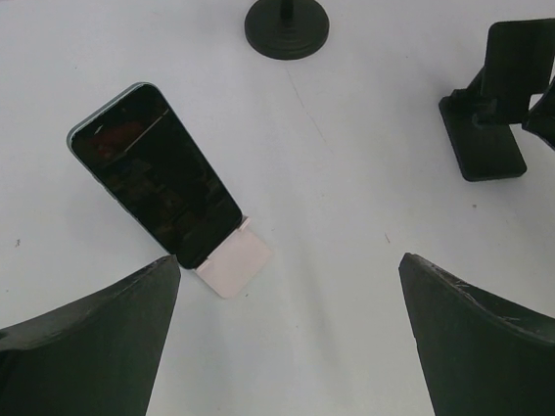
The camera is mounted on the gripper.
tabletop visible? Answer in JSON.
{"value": true}
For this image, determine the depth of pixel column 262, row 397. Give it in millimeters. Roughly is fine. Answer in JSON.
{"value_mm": 333}
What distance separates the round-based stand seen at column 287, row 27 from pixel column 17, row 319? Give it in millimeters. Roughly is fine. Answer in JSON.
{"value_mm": 444}
